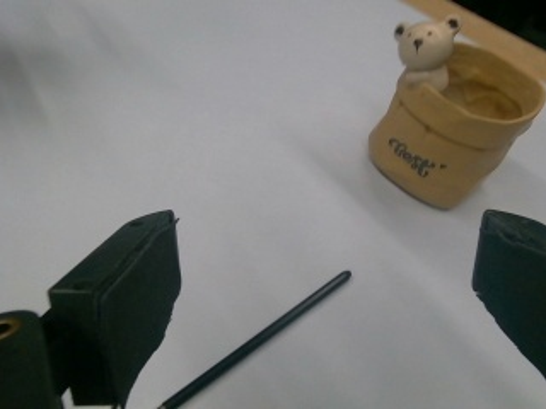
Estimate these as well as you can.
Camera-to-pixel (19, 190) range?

Maybe 245 millimetres.

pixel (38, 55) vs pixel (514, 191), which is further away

The farther one is pixel (38, 55).

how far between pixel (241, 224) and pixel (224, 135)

Estimated: 83 millimetres.

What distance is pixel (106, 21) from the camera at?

It's about 378 millimetres away.

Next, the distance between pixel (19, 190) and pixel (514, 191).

Straight line: 334 millimetres.

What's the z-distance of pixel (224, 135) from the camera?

It's 282 millimetres away.

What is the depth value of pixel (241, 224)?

Around 232 millimetres.

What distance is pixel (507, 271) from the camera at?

That's 79 millimetres.

